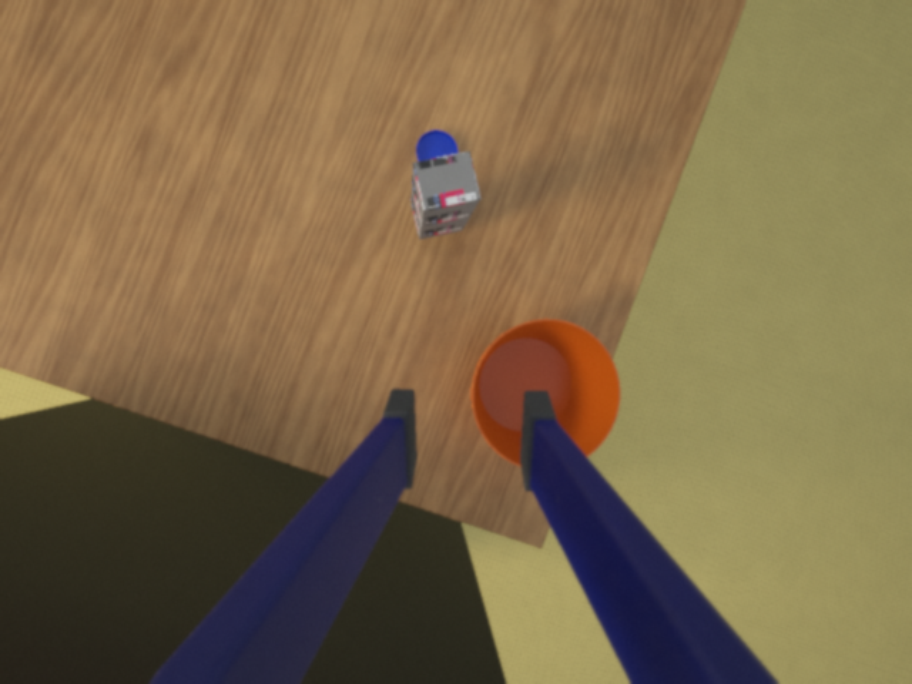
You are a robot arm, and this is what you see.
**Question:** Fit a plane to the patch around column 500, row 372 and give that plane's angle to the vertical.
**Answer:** 90°

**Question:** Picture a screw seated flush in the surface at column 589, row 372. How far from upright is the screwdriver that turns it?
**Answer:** 75°

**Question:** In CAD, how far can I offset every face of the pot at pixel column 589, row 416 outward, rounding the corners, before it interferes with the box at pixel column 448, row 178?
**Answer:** 12.7 centimetres

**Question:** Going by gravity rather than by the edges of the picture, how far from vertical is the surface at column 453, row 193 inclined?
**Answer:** 90°

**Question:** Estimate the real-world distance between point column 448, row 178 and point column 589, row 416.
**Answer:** 31.4 centimetres

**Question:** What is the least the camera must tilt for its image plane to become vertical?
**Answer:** 84°

